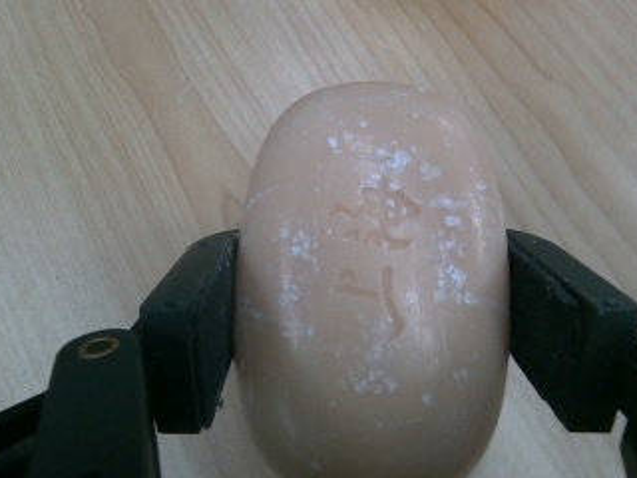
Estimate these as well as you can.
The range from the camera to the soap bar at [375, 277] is 7.1 centimeters.
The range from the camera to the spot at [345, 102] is 8.2 centimeters.
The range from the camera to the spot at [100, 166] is 15.3 centimeters.
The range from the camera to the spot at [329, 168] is 7.7 centimeters.
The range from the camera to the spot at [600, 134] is 15.5 centimeters.
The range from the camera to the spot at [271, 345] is 7.2 centimeters.
